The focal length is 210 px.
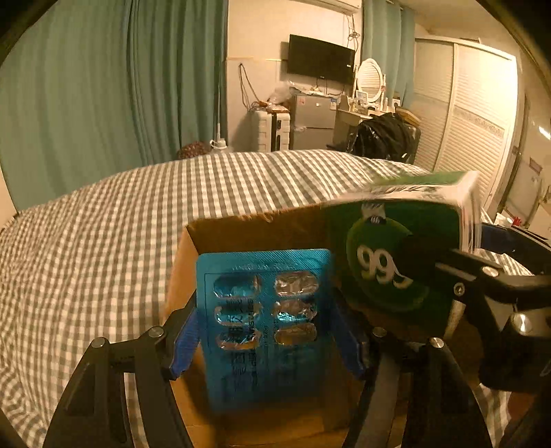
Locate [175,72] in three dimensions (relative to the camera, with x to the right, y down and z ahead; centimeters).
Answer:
(-86.2, -152.9, 141.0)

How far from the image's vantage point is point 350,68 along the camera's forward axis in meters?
1.559

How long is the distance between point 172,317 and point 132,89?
7.168ft

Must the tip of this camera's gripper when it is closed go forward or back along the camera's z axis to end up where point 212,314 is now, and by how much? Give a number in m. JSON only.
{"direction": "back", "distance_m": 0.039}

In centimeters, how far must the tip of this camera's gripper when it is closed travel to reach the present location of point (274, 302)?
3.5

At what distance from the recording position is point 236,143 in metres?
1.950

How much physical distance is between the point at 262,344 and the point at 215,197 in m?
0.306

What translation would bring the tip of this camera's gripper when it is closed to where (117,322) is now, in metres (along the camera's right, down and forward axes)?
(-0.185, 0.071, 0.067)

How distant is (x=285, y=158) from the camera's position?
0.454 metres

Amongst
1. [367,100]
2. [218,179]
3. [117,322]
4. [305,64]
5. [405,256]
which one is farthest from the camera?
[367,100]

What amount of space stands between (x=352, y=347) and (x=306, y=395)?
52 millimetres

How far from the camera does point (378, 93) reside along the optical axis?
5.676 feet

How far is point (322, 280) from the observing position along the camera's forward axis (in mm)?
98

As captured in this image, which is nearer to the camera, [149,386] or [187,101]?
[149,386]

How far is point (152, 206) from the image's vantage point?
341 millimetres

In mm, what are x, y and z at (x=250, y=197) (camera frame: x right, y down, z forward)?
(-30, -66, 362)

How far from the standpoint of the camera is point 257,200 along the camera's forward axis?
0.361 metres

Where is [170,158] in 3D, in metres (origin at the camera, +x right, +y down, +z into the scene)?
(-1.004, -0.809, 1.935)

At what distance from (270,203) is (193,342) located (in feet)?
0.967

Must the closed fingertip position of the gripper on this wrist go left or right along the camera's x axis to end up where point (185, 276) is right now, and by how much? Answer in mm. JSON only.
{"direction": "left", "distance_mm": 62}

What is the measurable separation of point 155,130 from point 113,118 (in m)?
0.609

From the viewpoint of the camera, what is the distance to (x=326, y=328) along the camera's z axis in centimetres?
9.4

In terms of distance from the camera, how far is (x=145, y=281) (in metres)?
0.243

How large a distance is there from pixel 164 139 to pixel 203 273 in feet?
7.204

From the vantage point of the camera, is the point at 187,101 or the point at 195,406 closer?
the point at 195,406

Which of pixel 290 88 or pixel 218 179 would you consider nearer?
pixel 218 179

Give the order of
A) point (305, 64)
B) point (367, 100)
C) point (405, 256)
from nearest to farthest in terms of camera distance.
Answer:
point (405, 256)
point (305, 64)
point (367, 100)
